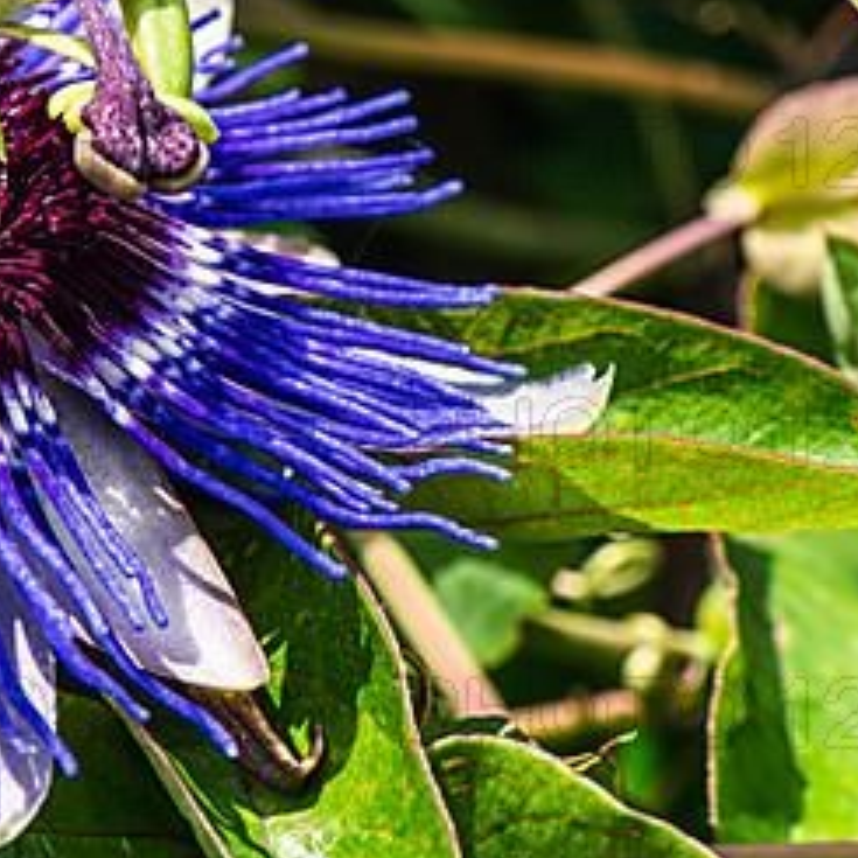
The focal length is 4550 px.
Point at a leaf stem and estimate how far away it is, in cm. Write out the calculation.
Pixel: (425, 625)
Edge pixels: (362, 534), (488, 712)
Size in the image = sqrt((488 - 362)^2 + (712 - 534)^2) = 218 px
Physical size: about 1.3 cm
Depth = focal length * physical size / size in the image = 4550 * 1.3 / 218 = 27.1 cm
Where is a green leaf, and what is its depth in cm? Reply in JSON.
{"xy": [705, 432], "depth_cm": 24.6}
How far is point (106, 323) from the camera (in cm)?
25.2
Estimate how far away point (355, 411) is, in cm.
24.2
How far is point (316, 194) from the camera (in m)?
0.259
